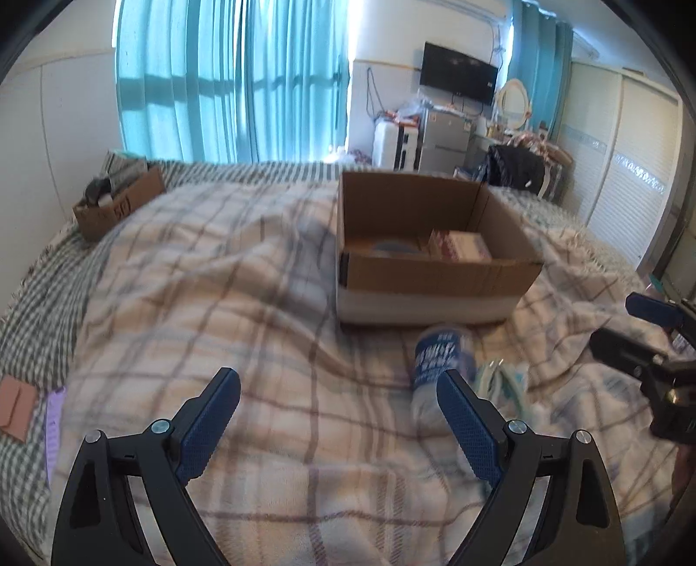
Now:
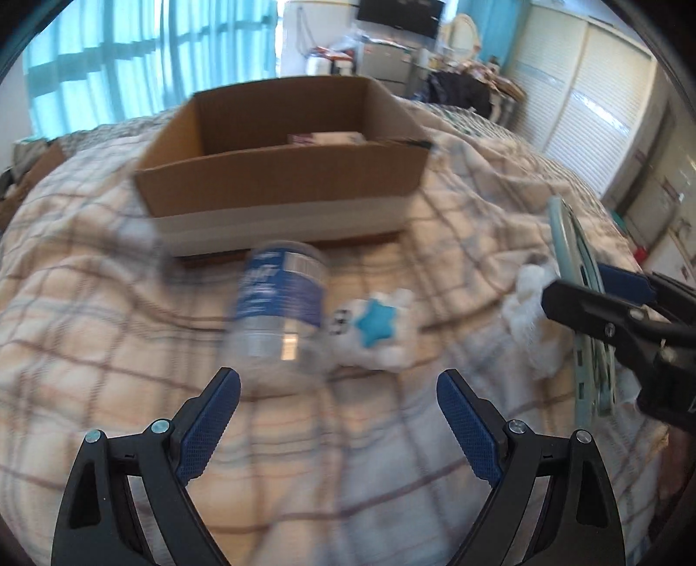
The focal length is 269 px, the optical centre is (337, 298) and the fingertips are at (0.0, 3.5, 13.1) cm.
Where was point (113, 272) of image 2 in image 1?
[293, 327]
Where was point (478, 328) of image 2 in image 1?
[556, 389]
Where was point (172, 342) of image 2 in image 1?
[356, 394]
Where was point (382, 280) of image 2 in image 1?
[495, 354]
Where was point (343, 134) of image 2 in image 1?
[470, 236]
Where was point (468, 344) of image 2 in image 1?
[551, 400]
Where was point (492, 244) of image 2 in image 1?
[565, 330]
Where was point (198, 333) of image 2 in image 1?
[374, 388]
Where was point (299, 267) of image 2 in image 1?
[465, 346]
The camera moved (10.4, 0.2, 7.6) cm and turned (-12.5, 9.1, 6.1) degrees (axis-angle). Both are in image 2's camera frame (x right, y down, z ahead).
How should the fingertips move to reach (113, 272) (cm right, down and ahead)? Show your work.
Same point in image 1: (293, 327)
Lens distortion: too large to triangulate
Depth ≈ 16.4 cm
Right of the camera ≈ -18.7 cm
Down from the camera ≈ -2.1 cm
Offset = (right, down, depth) - fingertips = (-18.7, -2.1, 16.4) - (0.0, 3.5, 13.1) = (-18.7, -5.6, 3.3) cm
If I closed now, would that point be between the fingertips? no
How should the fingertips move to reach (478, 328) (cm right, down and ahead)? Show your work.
Same point in image 1: (556, 389)
Lens distortion: too large to triangulate
Depth ≈ 17.7 cm
Right of the camera ≈ 10.3 cm
Down from the camera ≈ 2.2 cm
Offset = (right, down, depth) - fingertips = (10.3, 2.2, 17.7) - (0.0, 3.5, 13.1) = (10.3, -1.3, 4.6) cm
If I closed now, would that point be between the fingertips? no
